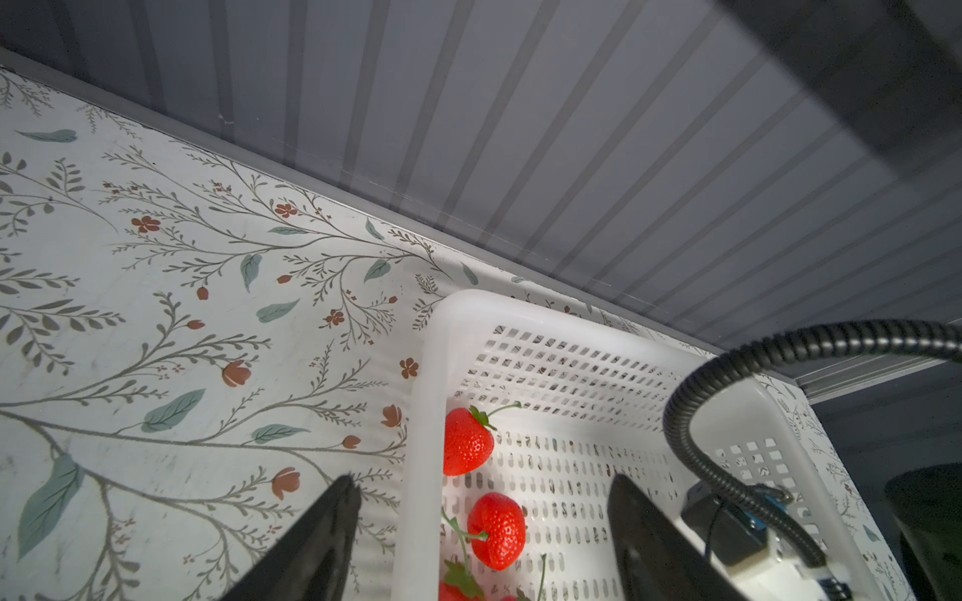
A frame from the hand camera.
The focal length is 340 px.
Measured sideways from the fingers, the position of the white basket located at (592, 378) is 9.2 cm right.
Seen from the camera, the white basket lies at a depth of 27.6 cm.
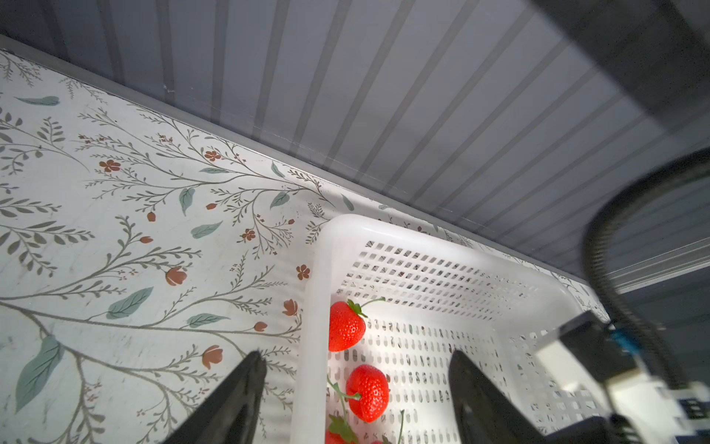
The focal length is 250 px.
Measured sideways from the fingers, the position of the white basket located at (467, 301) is 14.0 cm right.
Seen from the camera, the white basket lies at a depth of 31.1 cm.
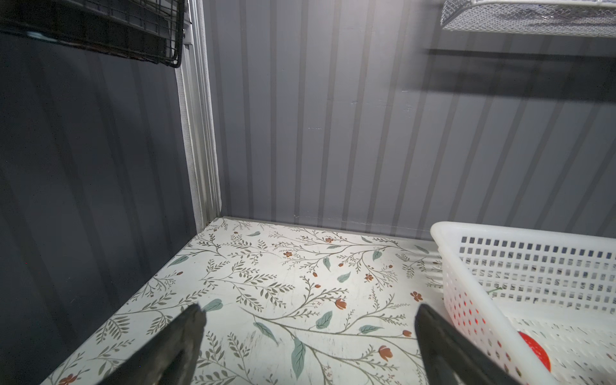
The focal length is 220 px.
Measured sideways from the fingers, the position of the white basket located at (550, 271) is 32.1 cm right.
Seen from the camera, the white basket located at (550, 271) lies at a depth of 28.4 cm.
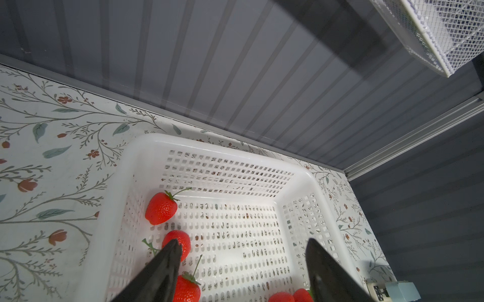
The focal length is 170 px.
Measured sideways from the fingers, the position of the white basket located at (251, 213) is 2.0 cm right.
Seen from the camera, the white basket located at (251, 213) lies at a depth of 35.6 cm.
